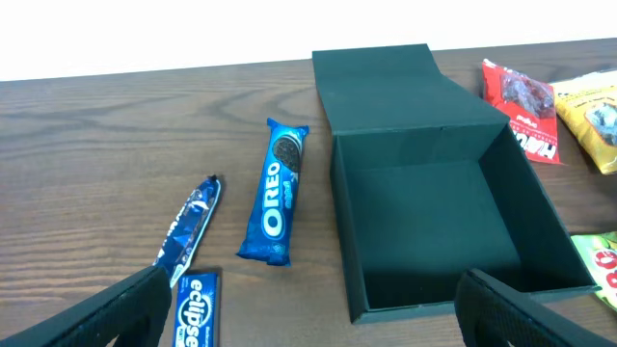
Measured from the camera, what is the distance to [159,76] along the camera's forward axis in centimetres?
50.0

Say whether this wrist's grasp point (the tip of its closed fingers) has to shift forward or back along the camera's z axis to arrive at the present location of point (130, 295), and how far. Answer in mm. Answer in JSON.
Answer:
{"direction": "back", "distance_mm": 19}

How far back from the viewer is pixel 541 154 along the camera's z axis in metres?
0.398

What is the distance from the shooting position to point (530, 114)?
41.1cm

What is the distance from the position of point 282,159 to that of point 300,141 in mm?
39

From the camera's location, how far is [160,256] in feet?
1.055

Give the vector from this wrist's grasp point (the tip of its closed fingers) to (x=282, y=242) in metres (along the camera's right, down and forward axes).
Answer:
(-0.028, 0.038, 0.235)

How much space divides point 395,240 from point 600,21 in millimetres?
557

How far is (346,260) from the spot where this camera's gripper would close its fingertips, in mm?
239

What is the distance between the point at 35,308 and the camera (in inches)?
12.69

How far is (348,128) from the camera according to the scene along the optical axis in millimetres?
341

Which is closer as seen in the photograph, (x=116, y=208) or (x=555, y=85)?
(x=116, y=208)

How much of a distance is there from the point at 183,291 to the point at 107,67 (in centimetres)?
43.4

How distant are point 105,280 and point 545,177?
1.772 ft

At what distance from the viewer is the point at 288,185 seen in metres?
0.357

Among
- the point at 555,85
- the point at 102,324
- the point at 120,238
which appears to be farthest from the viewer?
the point at 555,85

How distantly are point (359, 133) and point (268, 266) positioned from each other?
176 mm

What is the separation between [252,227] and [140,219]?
0.488ft

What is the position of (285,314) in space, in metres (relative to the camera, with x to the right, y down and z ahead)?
(-0.026, 0.144, 0.319)

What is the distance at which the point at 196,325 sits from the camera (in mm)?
292

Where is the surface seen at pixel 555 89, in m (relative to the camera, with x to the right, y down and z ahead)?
(0.368, -0.128, 0.465)

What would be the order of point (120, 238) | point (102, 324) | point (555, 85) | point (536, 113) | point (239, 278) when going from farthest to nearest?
1. point (555, 85)
2. point (536, 113)
3. point (120, 238)
4. point (239, 278)
5. point (102, 324)

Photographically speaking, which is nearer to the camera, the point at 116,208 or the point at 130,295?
the point at 130,295

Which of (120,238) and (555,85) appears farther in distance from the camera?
(555,85)

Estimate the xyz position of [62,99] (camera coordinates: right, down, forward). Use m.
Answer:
(-0.382, -0.114, 0.475)

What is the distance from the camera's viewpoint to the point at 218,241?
0.359 meters

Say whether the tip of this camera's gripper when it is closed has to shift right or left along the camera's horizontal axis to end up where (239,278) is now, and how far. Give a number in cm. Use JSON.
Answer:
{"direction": "left", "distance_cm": 7.6}
